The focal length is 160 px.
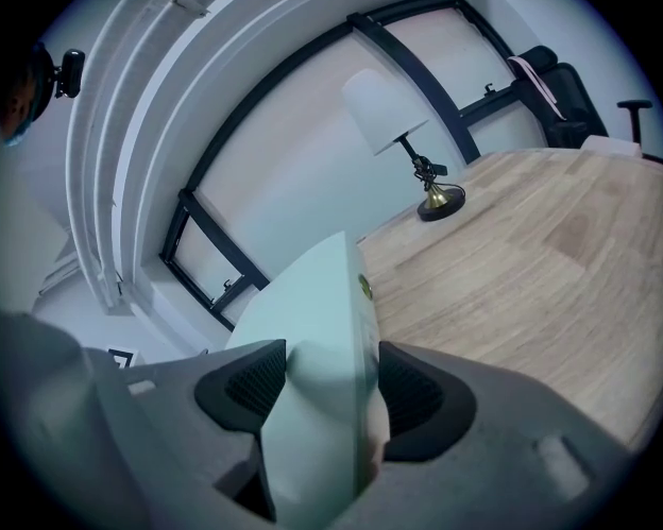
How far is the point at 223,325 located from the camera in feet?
5.08

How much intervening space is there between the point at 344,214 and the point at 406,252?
2.117ft

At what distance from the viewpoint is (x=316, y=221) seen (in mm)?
953

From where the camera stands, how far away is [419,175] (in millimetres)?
347

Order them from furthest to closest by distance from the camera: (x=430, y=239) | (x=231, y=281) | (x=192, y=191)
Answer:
1. (x=231, y=281)
2. (x=192, y=191)
3. (x=430, y=239)

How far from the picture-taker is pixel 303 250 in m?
1.06

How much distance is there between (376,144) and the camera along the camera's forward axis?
0.29 metres

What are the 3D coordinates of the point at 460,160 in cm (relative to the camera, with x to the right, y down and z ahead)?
(73.1, -59.3, 66.7)

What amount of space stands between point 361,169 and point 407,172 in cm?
24.9

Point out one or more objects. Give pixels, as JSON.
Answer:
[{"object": "small green round sticker", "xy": [363, 284]}]

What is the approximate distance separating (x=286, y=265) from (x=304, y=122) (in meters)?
0.91

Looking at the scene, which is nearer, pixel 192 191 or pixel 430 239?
pixel 430 239

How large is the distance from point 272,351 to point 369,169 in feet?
3.01

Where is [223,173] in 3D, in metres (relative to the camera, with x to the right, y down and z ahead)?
(-0.721, -0.608, 0.873)

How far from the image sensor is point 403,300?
23.3 cm

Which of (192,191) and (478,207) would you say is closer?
(478,207)

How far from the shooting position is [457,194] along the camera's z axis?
0.30 m

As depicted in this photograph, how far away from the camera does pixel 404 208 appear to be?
836mm
